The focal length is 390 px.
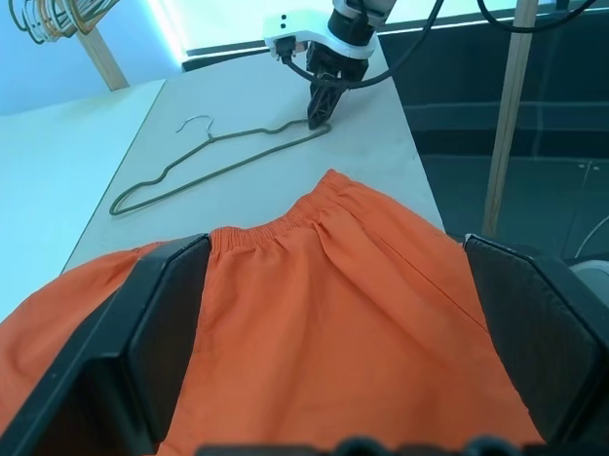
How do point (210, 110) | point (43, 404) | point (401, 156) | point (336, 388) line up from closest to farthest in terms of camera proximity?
point (43, 404), point (336, 388), point (401, 156), point (210, 110)

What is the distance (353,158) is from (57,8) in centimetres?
58.0

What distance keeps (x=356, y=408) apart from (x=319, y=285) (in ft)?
0.32

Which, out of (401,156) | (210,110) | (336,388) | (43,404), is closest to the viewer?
(43,404)

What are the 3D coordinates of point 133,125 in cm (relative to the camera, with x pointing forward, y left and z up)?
(64.5, 28.9, 17.4)

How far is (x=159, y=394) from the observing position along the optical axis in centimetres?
7.0

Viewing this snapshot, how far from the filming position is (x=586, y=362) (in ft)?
0.20

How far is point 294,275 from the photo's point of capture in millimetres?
312

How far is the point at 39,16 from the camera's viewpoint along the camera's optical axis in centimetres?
63.0

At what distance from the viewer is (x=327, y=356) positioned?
0.27m

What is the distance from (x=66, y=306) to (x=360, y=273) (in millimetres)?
255

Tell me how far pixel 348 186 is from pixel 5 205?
53.0 centimetres

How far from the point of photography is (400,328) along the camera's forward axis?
0.27m

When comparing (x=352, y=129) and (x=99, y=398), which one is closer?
(x=99, y=398)

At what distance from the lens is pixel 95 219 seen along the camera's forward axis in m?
0.48

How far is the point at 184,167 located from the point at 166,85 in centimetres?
31.1

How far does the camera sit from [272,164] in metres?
0.46

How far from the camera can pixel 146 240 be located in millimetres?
428

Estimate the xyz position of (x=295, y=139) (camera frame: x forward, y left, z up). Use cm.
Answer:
(48.4, 1.1, 11.1)

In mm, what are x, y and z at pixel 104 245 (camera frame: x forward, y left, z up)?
(440, 230, -19)

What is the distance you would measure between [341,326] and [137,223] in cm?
29.1

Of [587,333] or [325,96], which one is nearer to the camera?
[587,333]

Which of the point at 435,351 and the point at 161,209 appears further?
the point at 161,209
